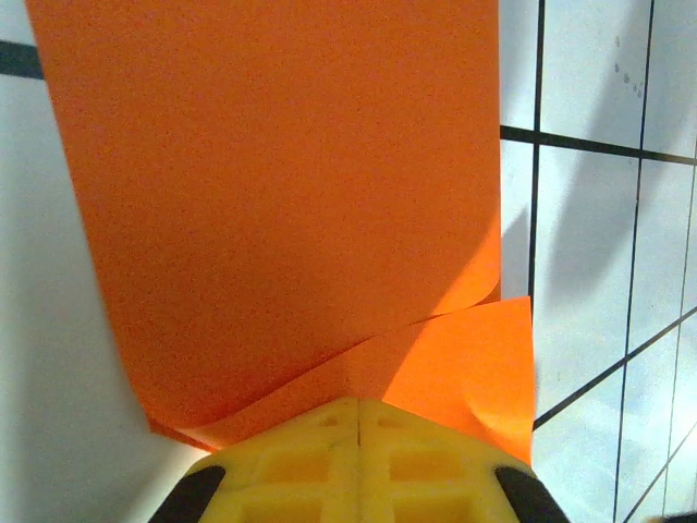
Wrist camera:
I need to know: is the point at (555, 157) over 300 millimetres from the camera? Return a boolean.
false
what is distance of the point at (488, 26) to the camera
approx. 111 millimetres
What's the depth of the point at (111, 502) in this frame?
approx. 65 millimetres
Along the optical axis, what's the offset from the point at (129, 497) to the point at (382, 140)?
approx. 25 millimetres
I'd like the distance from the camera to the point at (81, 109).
approx. 57 millimetres
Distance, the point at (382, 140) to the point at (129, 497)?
approx. 80 millimetres
